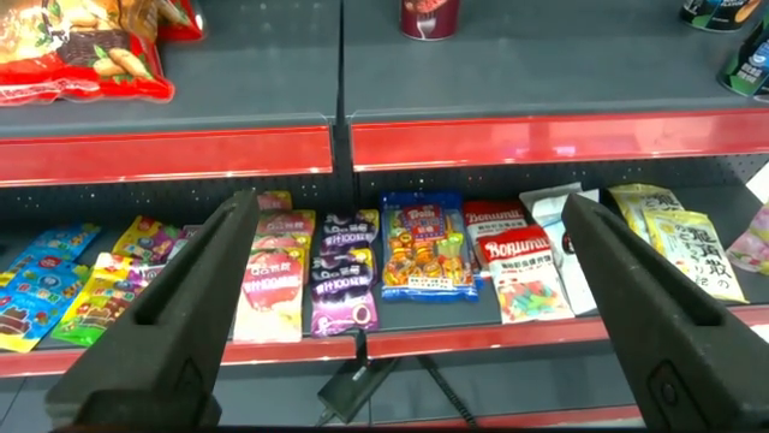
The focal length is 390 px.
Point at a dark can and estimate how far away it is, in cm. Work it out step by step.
Location: (423, 17)
Opposite edges: (400, 20), (457, 20)
Apparent span = 457 - 400 = 57 px
True span: about 5.9 cm
Distance = focal length * true span / apparent span = 390 * 5.9 / 57 = 40.4 cm
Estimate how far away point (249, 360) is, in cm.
61.0
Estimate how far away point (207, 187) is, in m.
0.77
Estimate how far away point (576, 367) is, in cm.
92.3
